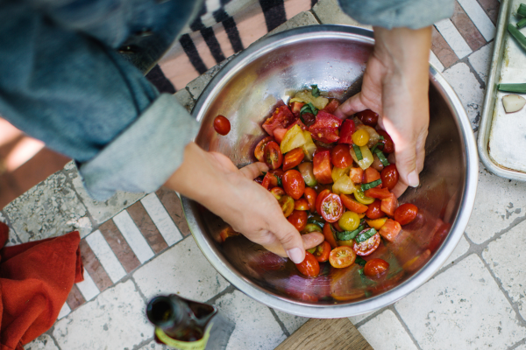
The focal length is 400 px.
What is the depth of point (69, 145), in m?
0.286
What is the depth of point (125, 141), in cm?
29.0
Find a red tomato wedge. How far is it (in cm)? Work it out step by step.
Pixel: (323, 167)
Edge pixels: (321, 151), (323, 183)
Span in pixels = √((323 − 321)² + (183 − 151)²) = 32 px
Real span ≈ 4.3 cm
Depth = focal length × real span ÷ span in pixels = 400 × 4.3 ÷ 32 = 53.8 cm
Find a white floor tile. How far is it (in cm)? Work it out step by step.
Pixel: (106, 256)
Edge pixels: (91, 234), (120, 278)
Span in pixels = √((120 − 91)² + (278 − 234)²) = 53 px
Real span ≈ 9.2 cm
Depth = focal length × real span ÷ span in pixels = 400 × 9.2 ÷ 53 = 69.4 cm
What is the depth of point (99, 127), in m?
0.286
